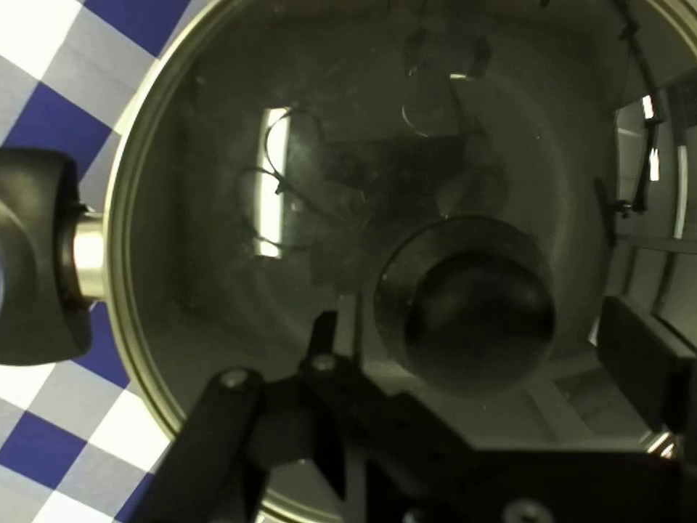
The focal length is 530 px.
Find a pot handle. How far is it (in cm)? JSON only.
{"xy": [14, 182], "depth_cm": 18.6}
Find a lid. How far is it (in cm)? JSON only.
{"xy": [401, 157], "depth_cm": 28.1}
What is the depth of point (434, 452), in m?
0.088
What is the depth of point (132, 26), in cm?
26.1
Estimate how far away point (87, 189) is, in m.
0.284
